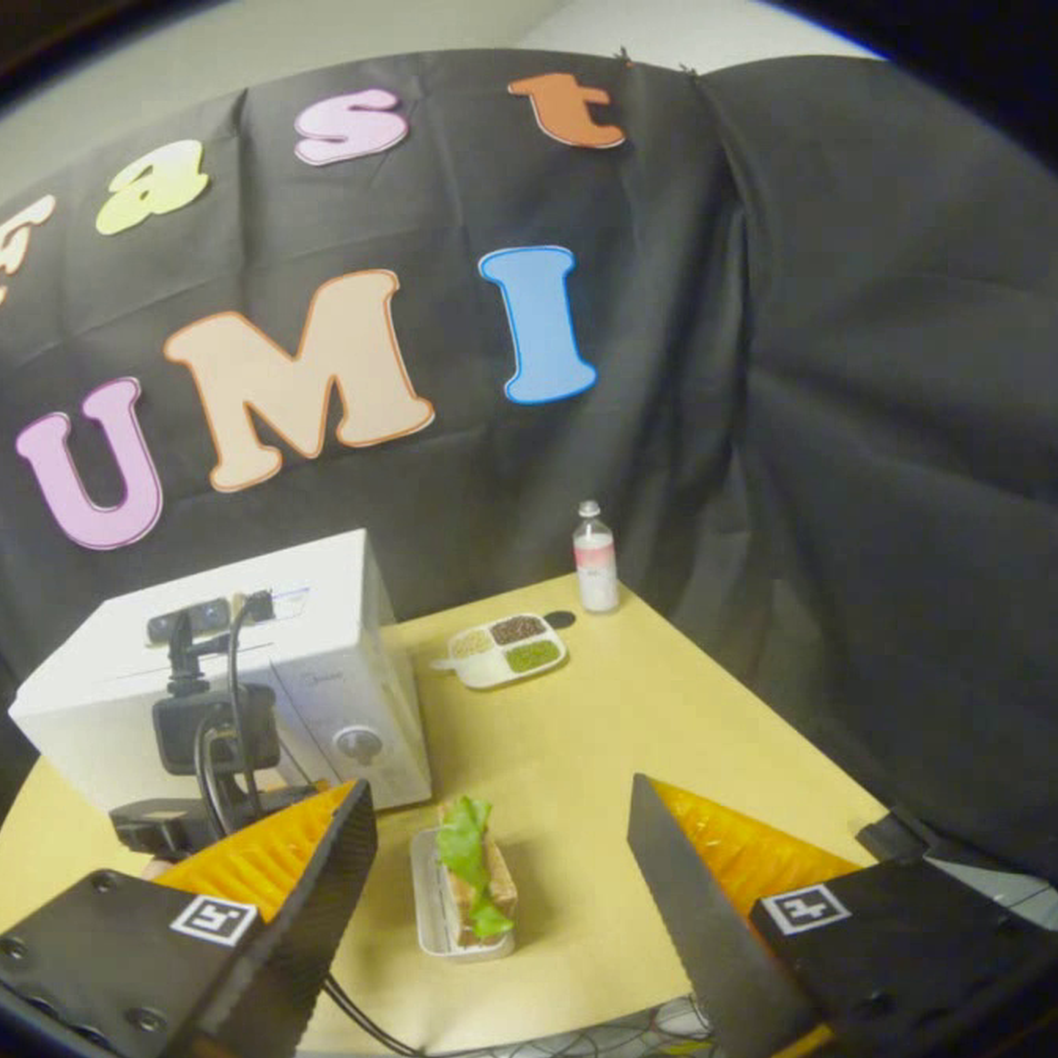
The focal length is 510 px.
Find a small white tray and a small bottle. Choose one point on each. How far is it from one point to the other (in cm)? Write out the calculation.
Small white tray: pixel (484, 671), depth ≈ 67.3 cm
Small bottle: pixel (589, 540), depth ≈ 71.6 cm
Gap in the image plane ≈ 25.4 cm
Depth gap = 71.6 - 67.3 = 4.3 cm
Straight-line distance = sqrt(gap in the image plane^2 + depth gap^2) = sqrt(25.4^2 + 4.3^2) = 25.8 cm
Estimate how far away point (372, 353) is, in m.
0.666
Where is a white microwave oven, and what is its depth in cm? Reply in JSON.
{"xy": [315, 655], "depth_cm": 38.0}
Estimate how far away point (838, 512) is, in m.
0.704
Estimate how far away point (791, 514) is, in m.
0.806
